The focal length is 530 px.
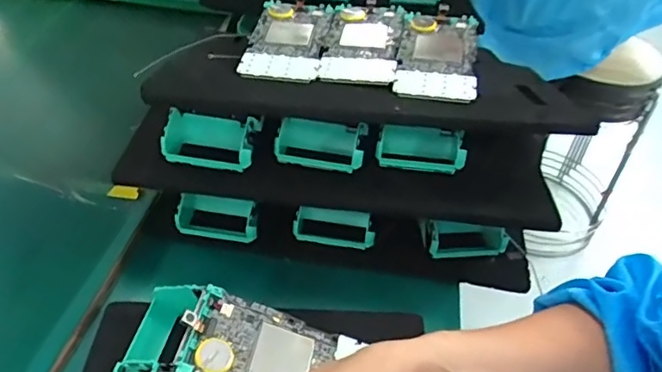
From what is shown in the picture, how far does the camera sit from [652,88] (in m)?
1.200

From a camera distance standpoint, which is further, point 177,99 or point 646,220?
point 646,220

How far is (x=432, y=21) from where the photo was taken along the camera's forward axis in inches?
19.77

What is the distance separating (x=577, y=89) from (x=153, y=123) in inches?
41.31

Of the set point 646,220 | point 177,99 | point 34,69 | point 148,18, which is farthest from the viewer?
point 646,220

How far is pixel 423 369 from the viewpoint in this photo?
0.318 meters

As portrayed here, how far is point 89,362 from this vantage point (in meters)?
0.387

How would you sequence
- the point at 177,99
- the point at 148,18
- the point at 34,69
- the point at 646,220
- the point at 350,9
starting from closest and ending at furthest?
the point at 177,99
the point at 350,9
the point at 148,18
the point at 34,69
the point at 646,220

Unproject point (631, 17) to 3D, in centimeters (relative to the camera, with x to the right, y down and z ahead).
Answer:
(58.9, -33.0, 103.0)

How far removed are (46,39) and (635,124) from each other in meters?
1.290

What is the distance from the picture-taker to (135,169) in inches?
16.35

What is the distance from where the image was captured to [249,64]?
442 mm

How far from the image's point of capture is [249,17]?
681 millimetres

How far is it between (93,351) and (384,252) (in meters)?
0.243

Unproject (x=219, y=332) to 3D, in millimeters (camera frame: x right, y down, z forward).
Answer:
(-75, 100, 359)

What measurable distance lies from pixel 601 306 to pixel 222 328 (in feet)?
0.857

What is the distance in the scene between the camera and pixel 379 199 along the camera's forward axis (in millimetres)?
410

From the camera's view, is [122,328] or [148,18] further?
[148,18]

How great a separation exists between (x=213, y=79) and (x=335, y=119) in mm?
106

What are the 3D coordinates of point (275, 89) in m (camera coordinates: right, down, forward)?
(-0.044, -0.076, 0.419)

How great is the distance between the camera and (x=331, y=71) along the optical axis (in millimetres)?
443

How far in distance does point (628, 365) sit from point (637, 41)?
106.7 cm

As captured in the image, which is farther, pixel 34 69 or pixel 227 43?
pixel 34 69
